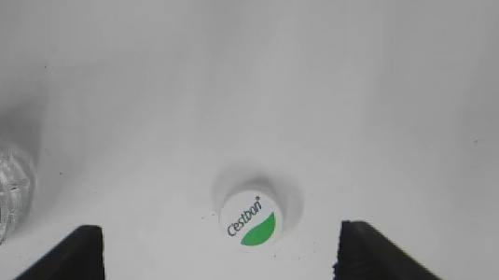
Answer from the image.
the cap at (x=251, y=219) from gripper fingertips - 9 centimetres.
